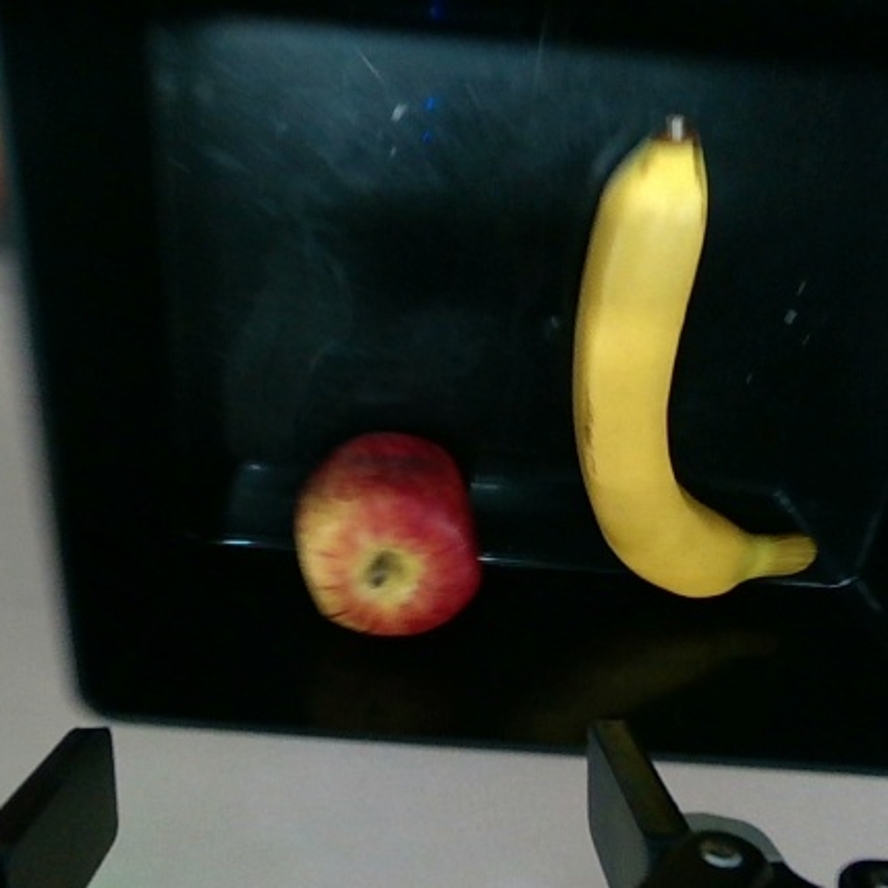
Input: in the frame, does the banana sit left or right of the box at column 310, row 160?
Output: right
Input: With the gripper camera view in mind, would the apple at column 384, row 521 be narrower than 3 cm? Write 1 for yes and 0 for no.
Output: 0
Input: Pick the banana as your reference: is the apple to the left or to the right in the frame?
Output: left
